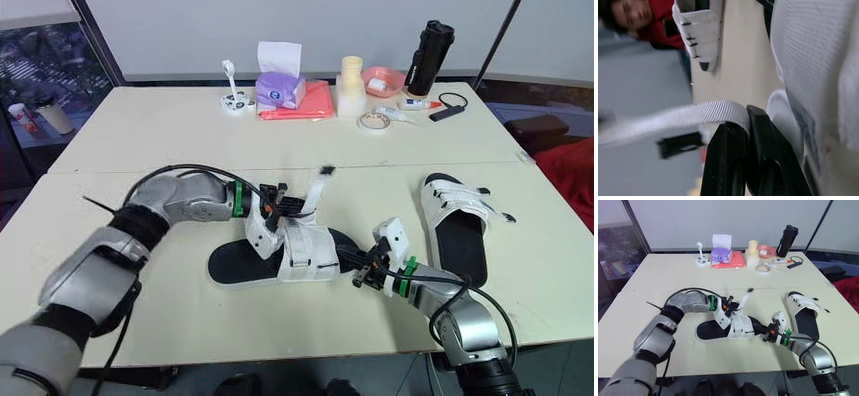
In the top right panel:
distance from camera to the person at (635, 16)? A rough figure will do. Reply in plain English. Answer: It's roughly 867 mm from the lens.
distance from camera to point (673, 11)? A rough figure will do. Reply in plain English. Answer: It's roughly 290 mm from the lens.
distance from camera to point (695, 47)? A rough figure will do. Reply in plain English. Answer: It's roughly 314 mm from the lens.
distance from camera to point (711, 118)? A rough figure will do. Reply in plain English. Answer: It's roughly 72 mm from the lens.
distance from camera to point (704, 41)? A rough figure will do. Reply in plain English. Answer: It's roughly 310 mm from the lens.
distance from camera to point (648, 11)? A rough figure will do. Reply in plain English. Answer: It's roughly 871 mm from the lens.
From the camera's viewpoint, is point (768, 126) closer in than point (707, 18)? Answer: yes
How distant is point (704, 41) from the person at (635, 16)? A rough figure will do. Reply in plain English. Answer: My estimate is 800 mm.
